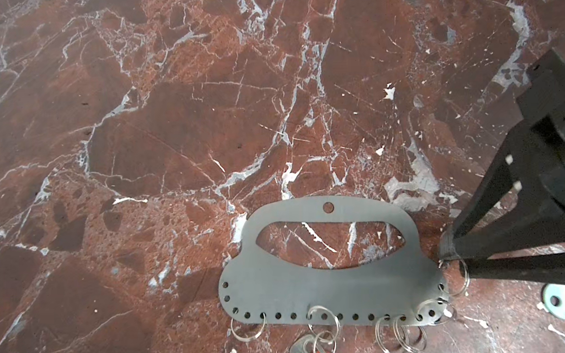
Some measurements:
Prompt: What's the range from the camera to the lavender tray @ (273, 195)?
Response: I don't see the lavender tray anywhere in the frame.

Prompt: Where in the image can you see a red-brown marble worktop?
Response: (134, 118)

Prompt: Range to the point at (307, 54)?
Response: 277 mm.

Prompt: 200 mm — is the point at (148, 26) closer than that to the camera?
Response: No.

